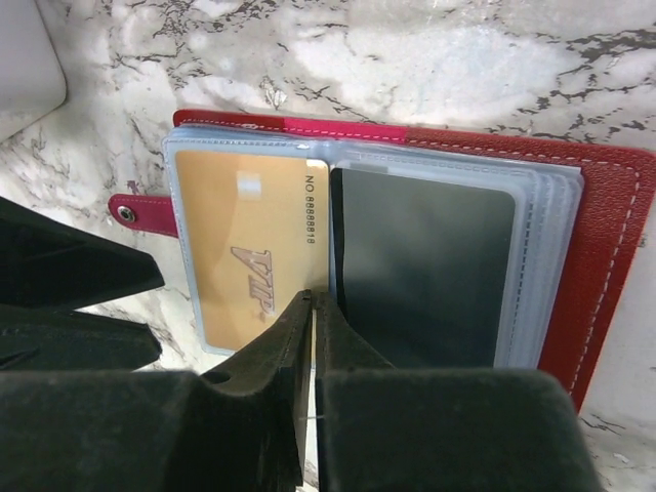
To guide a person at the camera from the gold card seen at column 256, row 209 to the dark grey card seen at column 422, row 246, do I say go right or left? right
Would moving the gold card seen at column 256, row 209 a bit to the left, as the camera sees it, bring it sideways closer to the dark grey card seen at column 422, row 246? no
